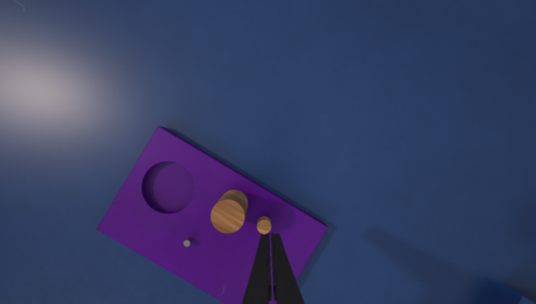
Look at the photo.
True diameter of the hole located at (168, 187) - 0.041 meters
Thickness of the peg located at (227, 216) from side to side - 0.022 meters
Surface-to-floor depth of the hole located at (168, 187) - 0.007 meters
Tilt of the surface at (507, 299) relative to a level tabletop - 90 deg
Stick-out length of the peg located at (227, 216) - 0.037 meters
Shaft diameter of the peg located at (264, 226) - 0.011 meters
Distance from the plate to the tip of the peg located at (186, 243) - 0.006 meters
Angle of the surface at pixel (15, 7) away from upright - 90 deg
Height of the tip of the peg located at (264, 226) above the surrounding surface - 0.009 meters
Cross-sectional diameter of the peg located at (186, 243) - 0.005 meters
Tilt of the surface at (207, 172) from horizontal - 0 deg
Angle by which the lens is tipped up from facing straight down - 2 deg
